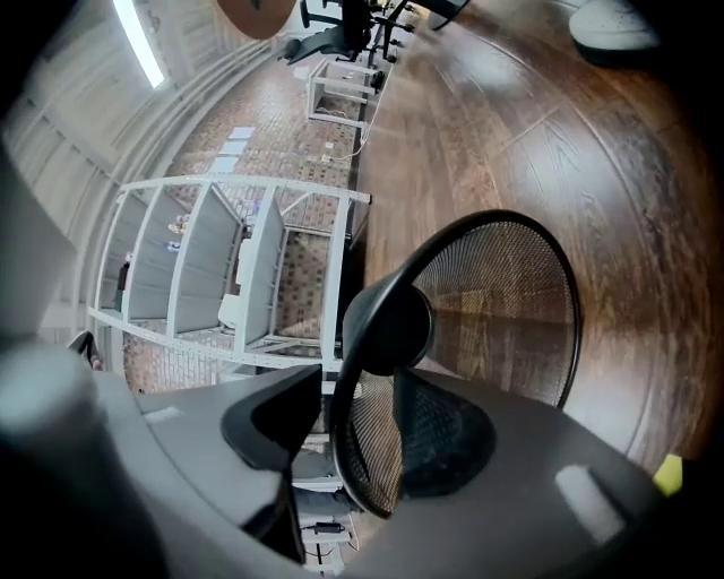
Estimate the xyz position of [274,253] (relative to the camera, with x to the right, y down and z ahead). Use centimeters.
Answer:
(-62.8, -21.8, 115.1)

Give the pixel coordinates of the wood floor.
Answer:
(632,146)

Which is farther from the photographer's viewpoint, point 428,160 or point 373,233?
point 373,233

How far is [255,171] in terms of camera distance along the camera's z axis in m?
1.372

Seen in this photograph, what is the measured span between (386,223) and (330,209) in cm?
103.1

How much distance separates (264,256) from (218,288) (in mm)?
609

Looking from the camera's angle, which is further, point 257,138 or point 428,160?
point 257,138

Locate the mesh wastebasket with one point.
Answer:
[509,282]

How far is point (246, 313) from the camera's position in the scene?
691mm

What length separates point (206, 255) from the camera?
0.870 metres

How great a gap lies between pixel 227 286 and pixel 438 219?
1513mm

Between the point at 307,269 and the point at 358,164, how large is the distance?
1309 mm

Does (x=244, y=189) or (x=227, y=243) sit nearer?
(x=227, y=243)

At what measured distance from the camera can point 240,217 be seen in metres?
1.214

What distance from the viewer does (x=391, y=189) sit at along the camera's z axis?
66.3cm

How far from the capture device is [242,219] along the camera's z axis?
4.129ft

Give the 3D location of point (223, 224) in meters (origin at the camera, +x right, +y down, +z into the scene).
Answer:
(-1.001, -0.433, 1.006)

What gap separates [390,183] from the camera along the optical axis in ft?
2.232

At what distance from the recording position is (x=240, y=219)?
1.219 metres
